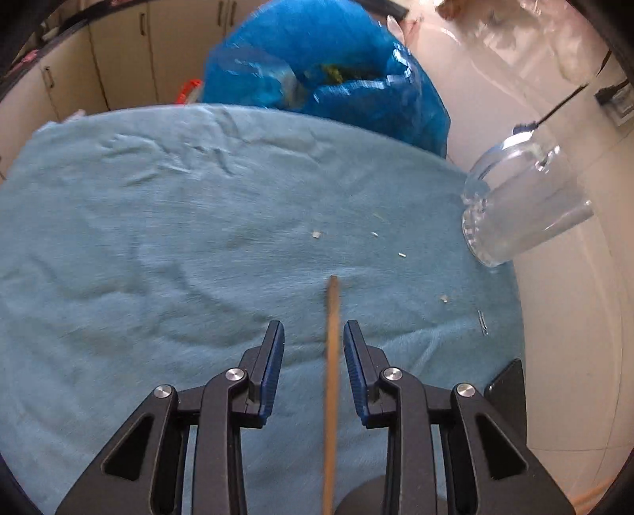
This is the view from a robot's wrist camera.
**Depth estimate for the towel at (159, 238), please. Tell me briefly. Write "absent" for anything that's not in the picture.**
The distance between the lens and the towel at (159, 238) is 14.4 cm.

